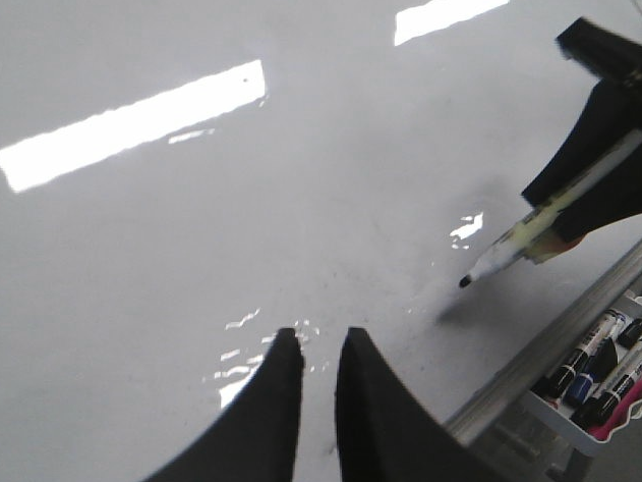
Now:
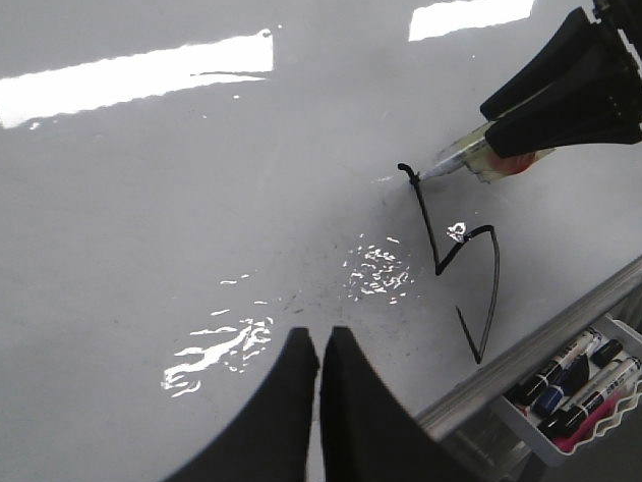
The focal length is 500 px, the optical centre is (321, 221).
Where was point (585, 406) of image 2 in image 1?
[616, 390]
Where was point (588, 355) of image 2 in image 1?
[613, 338]
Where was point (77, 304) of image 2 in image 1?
[91, 366]
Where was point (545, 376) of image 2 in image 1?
[571, 366]
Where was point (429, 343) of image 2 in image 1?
[443, 354]
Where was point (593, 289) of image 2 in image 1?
[603, 275]
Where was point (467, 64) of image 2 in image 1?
[444, 72]
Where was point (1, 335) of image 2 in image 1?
[23, 407]
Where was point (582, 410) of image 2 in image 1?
[613, 395]
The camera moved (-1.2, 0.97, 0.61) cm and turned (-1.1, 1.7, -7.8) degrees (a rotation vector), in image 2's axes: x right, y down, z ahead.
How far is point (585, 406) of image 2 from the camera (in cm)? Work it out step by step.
Same point in image 1: (616, 390)
Lens distortion: small
Corrected for the turn = (616, 390) rotated by (1.1, -1.7, 7.8) degrees = (570, 413)
Shift in x = 570 - 585 = -15 px
Pixels from centre = 570 - 321 = 249 px
Depth = (focal length * move right - pixels from centre * move ahead) / shift = (500 * (-1.2) - 249 * 0.61) / (-15) = (-600 - 151.89) / (-15) = -751.89 / (-15) = 50.1 cm
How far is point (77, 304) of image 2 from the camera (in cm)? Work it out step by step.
Same point in image 1: (91, 366)
Lens distortion: small
Corrected for the turn = (91, 366) rotated by (1.1, -1.7, 7.8) degrees = (57, 324)
Shift in x = 57 - 77 = -20 px
Pixels from centre = 57 - 321 = -264 px
Depth = (focal length * move right - pixels from centre * move ahead) / shift = (500 * (-1.2) - (-264) * 0.61) / (-20) = (-600 - (-161.04)) / (-20) = -438.96 / (-20) = 21.9 cm
